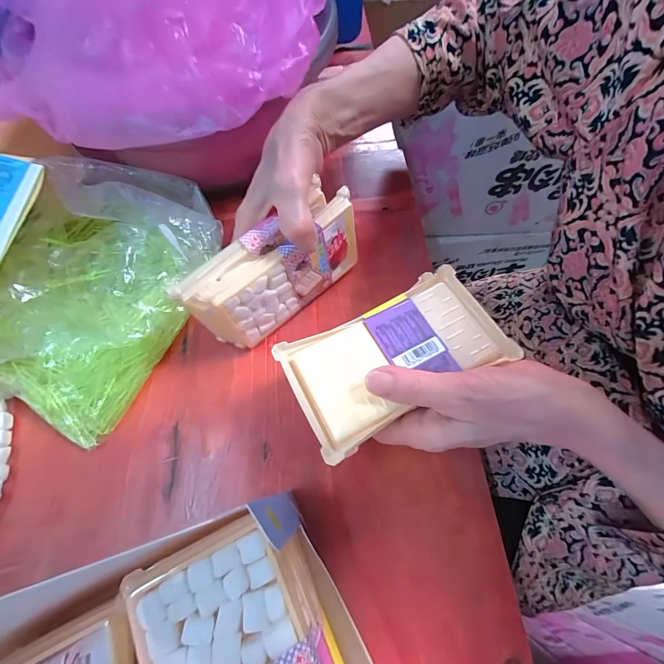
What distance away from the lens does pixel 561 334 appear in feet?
0.887

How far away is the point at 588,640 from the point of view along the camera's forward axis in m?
0.341

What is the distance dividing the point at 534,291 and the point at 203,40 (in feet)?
1.069

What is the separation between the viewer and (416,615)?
0.665 ft

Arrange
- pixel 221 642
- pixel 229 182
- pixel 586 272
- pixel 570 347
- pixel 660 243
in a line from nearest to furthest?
pixel 221 642 < pixel 660 243 < pixel 586 272 < pixel 570 347 < pixel 229 182

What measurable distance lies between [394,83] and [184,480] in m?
0.345

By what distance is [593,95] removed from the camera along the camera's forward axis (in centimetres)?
20.5

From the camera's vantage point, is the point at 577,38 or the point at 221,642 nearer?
the point at 221,642

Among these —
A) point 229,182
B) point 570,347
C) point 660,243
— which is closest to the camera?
point 660,243

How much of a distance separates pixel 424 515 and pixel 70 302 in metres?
0.324

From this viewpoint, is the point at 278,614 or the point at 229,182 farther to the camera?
the point at 229,182

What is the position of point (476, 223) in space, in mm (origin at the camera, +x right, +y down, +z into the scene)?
(329, -246, 733)

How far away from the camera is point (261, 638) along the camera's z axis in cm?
15.0

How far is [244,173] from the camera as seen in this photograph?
1.068ft

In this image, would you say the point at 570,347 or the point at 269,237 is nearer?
the point at 269,237

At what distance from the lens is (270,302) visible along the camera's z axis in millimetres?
251

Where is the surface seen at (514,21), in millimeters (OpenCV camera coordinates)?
(134, -229, 238)

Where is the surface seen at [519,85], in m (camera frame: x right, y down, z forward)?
(0.143, -0.188, 0.247)

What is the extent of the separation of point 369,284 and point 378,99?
14.7 cm

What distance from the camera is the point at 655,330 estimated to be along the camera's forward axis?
0.195 m

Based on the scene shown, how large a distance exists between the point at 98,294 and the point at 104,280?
1.3cm

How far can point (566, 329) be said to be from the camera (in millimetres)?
274

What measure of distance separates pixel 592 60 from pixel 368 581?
36.0 centimetres
